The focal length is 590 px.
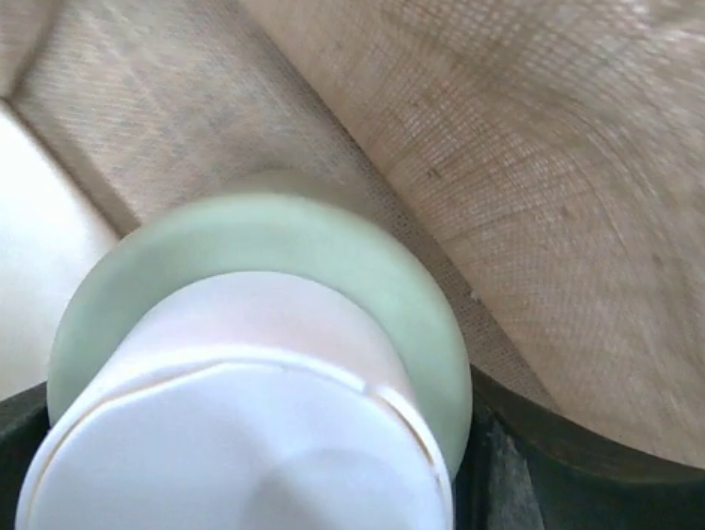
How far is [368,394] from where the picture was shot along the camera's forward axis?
0.229 ft

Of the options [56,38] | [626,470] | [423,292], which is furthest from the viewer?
[56,38]

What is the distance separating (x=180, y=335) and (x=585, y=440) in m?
0.058

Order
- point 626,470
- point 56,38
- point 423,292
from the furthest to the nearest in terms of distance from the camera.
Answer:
1. point 56,38
2. point 423,292
3. point 626,470

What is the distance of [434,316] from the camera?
0.337ft

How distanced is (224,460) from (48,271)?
174 millimetres

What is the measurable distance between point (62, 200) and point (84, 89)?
51mm

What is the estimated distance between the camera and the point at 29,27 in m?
0.225

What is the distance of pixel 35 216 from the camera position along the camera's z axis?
0.214 m

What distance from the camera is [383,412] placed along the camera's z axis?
0.070 meters

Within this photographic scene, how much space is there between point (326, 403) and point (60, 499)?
34 millimetres

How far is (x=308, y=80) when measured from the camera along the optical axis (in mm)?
234

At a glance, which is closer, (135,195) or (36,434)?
(36,434)

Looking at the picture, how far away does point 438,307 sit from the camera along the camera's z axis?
0.104m

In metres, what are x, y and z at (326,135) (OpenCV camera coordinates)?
(-0.011, -0.053, 0.247)

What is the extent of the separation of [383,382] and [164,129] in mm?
203

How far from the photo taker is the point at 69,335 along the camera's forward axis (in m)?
0.097

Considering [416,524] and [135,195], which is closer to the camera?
[416,524]

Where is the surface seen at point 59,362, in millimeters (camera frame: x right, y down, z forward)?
(-50, 17, 97)

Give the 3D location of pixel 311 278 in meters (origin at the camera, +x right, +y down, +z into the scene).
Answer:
(-0.007, 0.002, 0.100)

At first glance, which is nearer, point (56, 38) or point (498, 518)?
point (498, 518)

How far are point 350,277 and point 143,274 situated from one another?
35mm

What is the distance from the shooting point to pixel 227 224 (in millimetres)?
98
